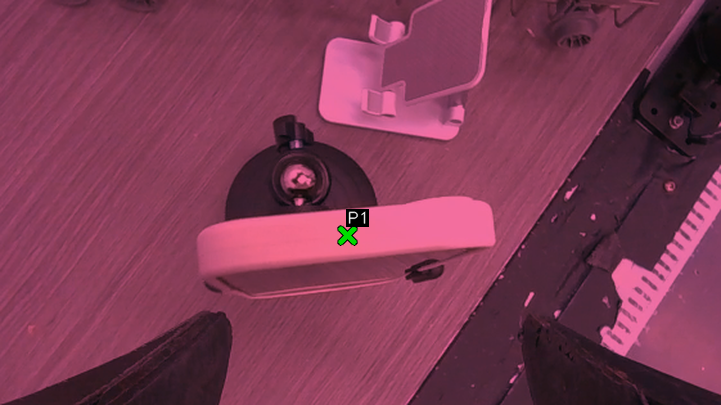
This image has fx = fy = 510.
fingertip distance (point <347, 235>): 4 centimeters
